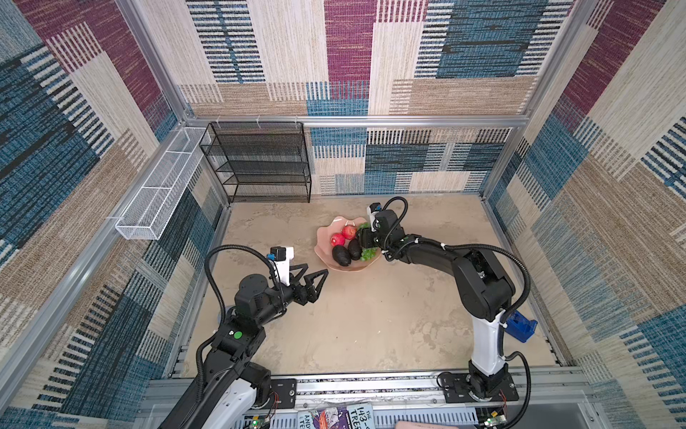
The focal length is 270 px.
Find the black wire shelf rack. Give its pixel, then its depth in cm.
(251, 162), 112.4 cm
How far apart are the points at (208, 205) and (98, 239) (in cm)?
53.6
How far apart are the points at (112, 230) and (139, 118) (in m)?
0.336
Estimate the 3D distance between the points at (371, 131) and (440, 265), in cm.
61.2
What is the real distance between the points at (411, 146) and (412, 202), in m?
0.253
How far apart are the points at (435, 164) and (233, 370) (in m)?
1.024
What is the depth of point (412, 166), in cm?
116.2
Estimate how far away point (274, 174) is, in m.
1.172
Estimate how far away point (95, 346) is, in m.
0.614
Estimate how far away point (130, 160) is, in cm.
73.0
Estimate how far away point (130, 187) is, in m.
0.718
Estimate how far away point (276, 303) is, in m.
0.616
